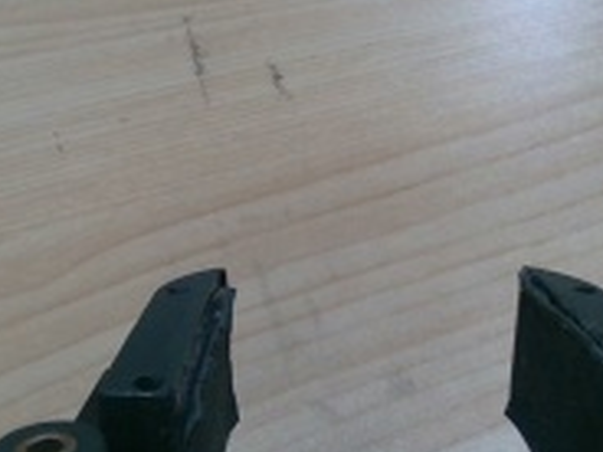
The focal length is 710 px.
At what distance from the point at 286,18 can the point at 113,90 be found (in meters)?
0.058

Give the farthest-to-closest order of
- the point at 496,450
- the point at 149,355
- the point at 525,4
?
the point at 525,4, the point at 496,450, the point at 149,355

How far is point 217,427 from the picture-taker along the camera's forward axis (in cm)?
9.0

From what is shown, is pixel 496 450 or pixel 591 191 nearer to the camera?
pixel 496 450

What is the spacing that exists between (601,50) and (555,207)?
0.061 metres

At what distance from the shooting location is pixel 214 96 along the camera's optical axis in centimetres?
20.4

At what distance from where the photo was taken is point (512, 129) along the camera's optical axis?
18.8 cm

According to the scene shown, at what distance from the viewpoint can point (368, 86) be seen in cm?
20.3

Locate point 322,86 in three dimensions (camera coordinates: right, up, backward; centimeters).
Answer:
(0.6, 3.9, -20.4)

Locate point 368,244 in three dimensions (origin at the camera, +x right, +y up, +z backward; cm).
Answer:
(1.6, -0.5, -16.8)

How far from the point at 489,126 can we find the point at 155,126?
0.090 m

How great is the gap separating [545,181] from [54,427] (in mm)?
139

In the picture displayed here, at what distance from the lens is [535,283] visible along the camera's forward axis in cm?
9.8

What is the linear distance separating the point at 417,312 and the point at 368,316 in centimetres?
1.1

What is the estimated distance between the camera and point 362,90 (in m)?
0.202

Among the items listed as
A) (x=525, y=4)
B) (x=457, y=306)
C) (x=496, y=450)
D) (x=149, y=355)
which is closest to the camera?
(x=149, y=355)

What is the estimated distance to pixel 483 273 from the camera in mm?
161

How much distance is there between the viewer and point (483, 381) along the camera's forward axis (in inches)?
5.68

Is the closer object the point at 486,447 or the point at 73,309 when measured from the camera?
the point at 486,447

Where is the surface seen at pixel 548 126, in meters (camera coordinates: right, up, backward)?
(0.065, 0.026, -0.188)

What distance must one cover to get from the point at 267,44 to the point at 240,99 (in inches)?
0.97

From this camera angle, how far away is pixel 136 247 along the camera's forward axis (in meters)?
0.173

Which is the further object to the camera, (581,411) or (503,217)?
(503,217)
